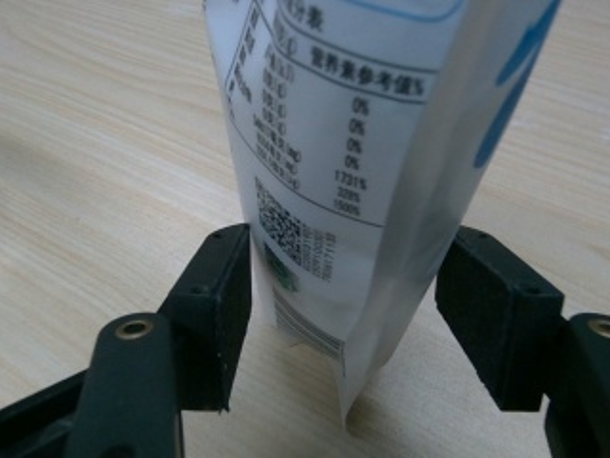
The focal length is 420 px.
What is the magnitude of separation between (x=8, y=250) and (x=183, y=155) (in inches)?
3.28

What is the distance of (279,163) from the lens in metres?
0.053

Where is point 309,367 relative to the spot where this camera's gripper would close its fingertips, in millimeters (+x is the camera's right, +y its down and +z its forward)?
(-9, 40, 28)

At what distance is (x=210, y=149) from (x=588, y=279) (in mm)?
175

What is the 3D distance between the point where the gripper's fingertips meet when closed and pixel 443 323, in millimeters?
62

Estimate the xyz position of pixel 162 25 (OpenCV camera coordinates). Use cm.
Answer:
(-9.8, -14.0, 28.4)

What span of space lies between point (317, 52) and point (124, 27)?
0.984 ft

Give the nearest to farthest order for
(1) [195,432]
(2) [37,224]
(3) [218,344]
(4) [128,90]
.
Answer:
(3) [218,344]
(1) [195,432]
(2) [37,224]
(4) [128,90]

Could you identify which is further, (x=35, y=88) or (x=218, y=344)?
(x=35, y=88)

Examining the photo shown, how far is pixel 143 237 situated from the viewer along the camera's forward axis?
0.172 metres

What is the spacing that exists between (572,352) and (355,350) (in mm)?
36

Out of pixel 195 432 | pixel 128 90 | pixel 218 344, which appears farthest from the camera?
pixel 128 90

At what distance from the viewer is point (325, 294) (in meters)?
0.070

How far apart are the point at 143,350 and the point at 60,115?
209 mm

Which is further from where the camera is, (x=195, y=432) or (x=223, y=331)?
(x=195, y=432)

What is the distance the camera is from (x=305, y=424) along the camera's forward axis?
129 millimetres

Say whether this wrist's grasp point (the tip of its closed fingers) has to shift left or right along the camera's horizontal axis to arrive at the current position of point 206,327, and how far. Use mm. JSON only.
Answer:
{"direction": "left", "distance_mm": 27}

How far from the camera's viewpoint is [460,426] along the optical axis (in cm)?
12.8

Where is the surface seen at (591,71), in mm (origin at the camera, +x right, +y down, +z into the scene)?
(180, -99, 255)

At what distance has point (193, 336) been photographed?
0.071 metres

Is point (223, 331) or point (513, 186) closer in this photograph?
point (223, 331)

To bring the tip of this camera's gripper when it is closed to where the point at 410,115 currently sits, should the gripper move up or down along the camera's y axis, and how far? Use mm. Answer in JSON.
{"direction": "up", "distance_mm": 17}

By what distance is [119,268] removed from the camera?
0.163 metres

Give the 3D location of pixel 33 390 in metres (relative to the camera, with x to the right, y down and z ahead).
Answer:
(-0.088, 0.052, 0.135)

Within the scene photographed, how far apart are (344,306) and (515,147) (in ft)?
0.588

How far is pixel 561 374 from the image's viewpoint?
0.218ft

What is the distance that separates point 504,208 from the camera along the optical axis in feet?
0.600
